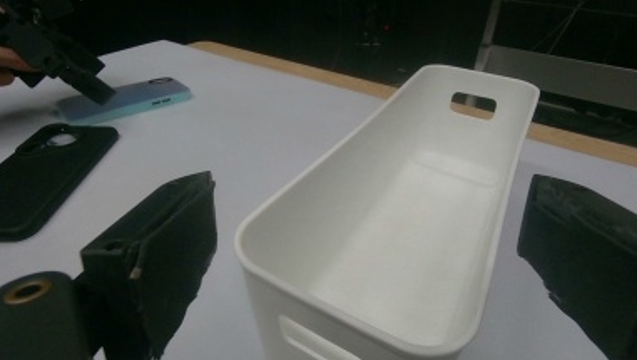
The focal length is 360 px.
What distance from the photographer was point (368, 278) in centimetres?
25.0

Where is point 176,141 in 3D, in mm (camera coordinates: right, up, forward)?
(-154, 42, 398)

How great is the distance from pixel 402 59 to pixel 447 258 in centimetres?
211.5

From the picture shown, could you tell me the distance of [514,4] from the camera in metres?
1.570

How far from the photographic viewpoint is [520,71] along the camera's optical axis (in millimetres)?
1545

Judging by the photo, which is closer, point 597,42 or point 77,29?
point 77,29

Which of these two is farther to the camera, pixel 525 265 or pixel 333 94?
pixel 333 94

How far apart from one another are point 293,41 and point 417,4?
2.534 feet

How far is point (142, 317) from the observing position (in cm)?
6.9

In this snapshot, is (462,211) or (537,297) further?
(462,211)

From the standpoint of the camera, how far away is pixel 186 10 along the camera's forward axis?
1.476 m

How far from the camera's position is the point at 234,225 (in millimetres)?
294

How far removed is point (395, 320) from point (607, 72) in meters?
1.666

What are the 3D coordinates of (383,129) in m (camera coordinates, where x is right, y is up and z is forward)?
(0.048, 0.037, 0.265)

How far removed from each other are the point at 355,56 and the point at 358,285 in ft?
5.494

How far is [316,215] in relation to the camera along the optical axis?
212 mm

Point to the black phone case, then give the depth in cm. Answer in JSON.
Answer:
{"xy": [35, 176], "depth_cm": 32.5}

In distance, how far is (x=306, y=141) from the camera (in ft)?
1.318
